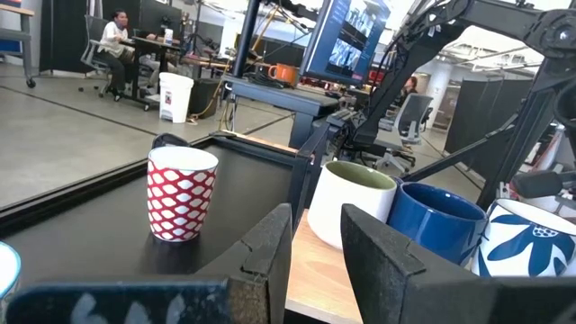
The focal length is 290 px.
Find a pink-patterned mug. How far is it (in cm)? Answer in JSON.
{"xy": [183, 166], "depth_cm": 36.6}
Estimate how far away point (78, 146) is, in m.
2.580
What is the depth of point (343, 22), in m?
1.061
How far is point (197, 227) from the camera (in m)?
0.397
